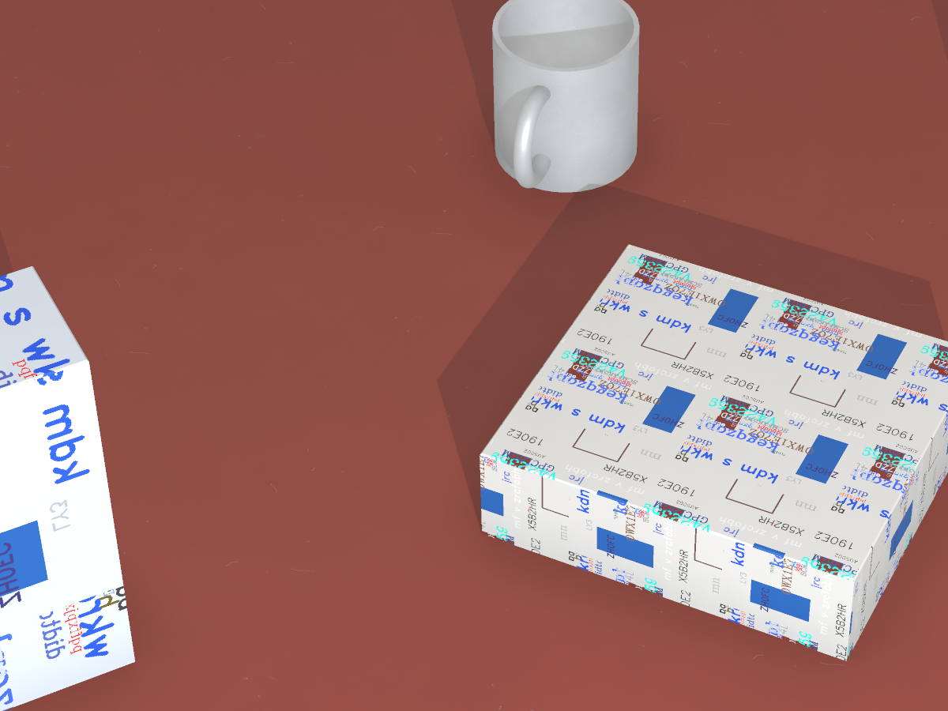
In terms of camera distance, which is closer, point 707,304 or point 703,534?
point 703,534

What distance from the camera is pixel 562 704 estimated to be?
132.5 centimetres

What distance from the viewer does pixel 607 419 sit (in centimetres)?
138.2

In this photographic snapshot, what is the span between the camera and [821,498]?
1.340 meters

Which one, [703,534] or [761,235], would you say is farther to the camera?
[761,235]

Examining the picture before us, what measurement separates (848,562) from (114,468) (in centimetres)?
37.7

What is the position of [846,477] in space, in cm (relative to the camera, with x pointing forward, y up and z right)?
(135.0, -5.7, 17.5)

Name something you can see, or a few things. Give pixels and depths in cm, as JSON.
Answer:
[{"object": "box", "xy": [726, 449], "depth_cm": 136.6}]

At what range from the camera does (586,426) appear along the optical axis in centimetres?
138.0

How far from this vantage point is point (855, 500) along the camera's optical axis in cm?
133.9

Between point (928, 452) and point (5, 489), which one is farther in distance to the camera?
point (928, 452)

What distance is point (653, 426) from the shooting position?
1.378 meters

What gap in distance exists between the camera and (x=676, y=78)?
1670 mm

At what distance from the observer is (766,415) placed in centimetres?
138.2

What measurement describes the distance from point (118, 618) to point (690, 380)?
11.81 inches

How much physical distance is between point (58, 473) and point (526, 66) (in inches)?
16.36

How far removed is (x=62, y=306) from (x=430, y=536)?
26.3cm

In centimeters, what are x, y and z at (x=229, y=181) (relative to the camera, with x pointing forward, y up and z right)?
(161.0, 9.7, -13.7)
